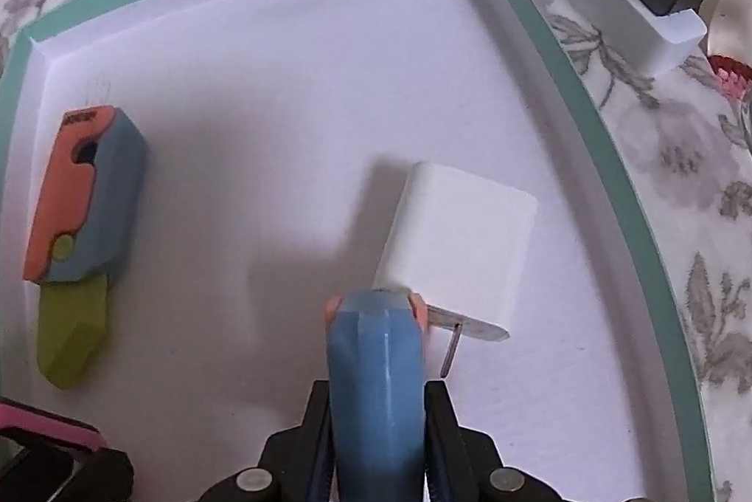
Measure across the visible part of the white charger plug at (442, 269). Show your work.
True size ≈ 3.8 cm
Opposite edges: (384, 250), (516, 294)
Size in the image = √((516 - 384)² + (294 - 250)²) = 139 px
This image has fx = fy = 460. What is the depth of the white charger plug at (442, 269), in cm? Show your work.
Depth = focal length × true size / size in the image = 460 × 3.8 / 139 = 12.6 cm
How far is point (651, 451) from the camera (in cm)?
13.0
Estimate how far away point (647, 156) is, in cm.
16.5
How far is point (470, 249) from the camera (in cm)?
12.1
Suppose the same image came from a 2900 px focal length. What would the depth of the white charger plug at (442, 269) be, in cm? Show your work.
Depth = focal length × true size / size in the image = 2900 × 3.8 / 139 = 79.3 cm
